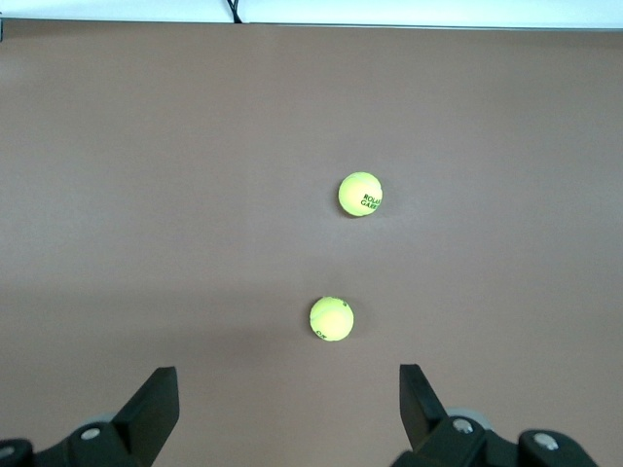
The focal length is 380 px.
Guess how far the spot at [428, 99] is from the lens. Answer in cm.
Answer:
62.7 cm.
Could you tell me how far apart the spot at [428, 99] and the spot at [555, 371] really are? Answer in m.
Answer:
0.502 m.
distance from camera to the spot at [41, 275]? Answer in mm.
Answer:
610 mm.
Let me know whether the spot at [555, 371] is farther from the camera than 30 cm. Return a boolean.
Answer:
True
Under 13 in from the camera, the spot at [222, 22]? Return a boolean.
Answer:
False
